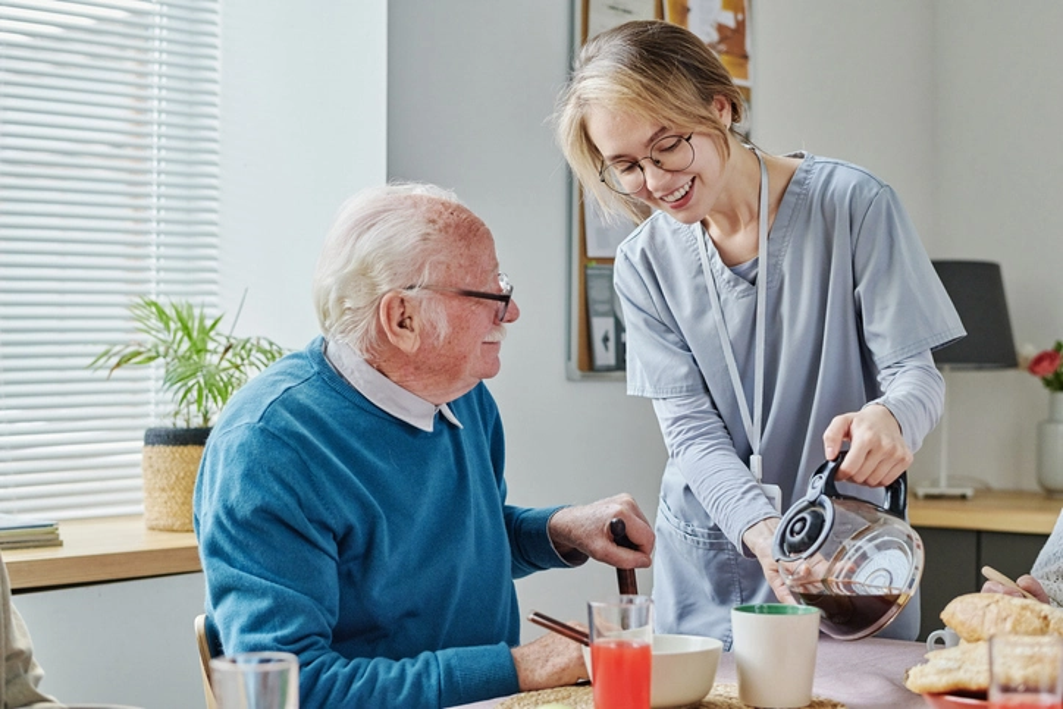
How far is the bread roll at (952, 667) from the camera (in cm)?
107.0
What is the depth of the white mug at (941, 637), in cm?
135.4
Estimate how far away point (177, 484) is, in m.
2.355
